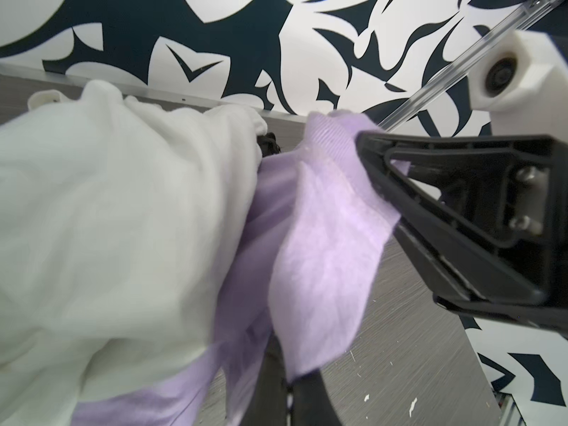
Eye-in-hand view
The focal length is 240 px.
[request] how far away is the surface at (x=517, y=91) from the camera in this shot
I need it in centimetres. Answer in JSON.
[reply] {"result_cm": 12.6}
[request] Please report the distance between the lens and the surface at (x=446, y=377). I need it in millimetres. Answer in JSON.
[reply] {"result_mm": 497}
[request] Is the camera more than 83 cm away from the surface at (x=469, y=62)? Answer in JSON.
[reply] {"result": false}
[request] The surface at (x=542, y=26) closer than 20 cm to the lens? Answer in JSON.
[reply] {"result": false}
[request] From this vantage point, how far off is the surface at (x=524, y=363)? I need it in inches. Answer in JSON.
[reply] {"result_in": 22.3}
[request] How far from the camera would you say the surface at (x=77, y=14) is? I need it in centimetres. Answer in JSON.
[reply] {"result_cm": 28.8}
